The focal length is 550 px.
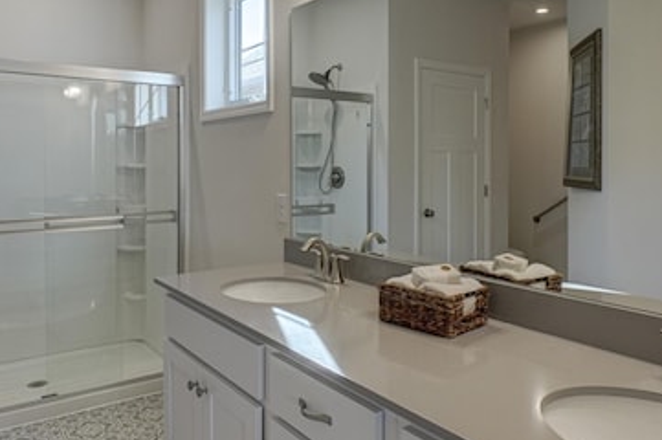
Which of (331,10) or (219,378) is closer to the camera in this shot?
(219,378)

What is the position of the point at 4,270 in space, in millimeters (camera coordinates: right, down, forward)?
(-1790, 271, 3179)

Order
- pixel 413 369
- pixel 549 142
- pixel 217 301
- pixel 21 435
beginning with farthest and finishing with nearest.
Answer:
pixel 21 435
pixel 217 301
pixel 549 142
pixel 413 369

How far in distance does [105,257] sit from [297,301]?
2043 mm

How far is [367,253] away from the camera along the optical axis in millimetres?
1890

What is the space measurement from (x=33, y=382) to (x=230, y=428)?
214 cm

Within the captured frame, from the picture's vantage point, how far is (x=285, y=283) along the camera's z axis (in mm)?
1977

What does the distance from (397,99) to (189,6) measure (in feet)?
6.27

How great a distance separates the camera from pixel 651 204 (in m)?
1.11

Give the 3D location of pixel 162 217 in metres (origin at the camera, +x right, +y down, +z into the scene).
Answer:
(-1.00, -0.02, 3.38)

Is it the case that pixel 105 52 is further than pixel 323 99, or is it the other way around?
pixel 105 52

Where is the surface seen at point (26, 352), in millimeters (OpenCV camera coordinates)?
(-1698, 740, 3247)

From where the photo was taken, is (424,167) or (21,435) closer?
(424,167)

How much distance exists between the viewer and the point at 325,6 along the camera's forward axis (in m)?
2.06

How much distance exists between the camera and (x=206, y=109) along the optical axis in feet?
9.98

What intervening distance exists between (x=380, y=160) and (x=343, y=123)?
0.26 metres

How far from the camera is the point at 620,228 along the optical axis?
1181 millimetres

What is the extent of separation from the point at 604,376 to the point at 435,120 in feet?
2.93

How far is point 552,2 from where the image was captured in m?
1.30

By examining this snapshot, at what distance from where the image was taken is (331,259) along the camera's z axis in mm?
1935

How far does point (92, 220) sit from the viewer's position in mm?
3247

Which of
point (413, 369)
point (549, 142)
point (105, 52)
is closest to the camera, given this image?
point (413, 369)

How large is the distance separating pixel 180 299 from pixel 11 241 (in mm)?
1865
